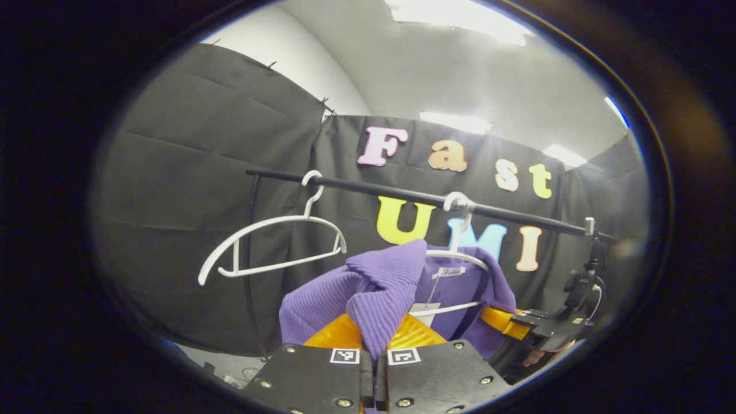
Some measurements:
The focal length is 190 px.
Say the depth of the spot at pixel (275, 328). Measure in metres. Answer in JSON.
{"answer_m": 0.888}

Say the depth of the spot at pixel (261, 259). Measure in metres. Answer in JSON.
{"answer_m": 0.889}

Say the depth of the spot at pixel (335, 334). Measure in metres. Answer in JSON.
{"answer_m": 0.080}

Say the depth of the spot at pixel (348, 76). Measure in metres. Answer in JSON.
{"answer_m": 2.002}

Say the depth of the spot at pixel (282, 111). Measure in metres. Answer in JSON.
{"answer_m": 0.943}

